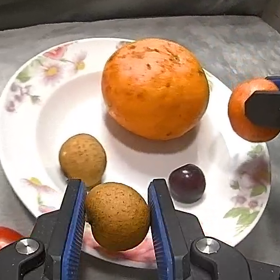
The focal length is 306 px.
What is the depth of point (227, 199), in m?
0.174
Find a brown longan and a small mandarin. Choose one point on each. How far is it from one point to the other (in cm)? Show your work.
Brown longan: pixel (82, 153), depth ≈ 16.6 cm
Small mandarin: pixel (238, 109), depth ≈ 15.8 cm
Gap across the image ≈ 8.8 cm
Depth gap = 16.6 - 15.8 = 0.8 cm
Total distance = √(gap across the image² + depth gap²) = √(8.8² + 0.8²) = 8.8 cm
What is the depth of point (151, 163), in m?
0.202
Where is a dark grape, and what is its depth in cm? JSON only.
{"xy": [186, 183], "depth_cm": 17.6}
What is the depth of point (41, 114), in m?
0.192
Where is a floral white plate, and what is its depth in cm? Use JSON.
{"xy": [34, 127], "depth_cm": 18.1}
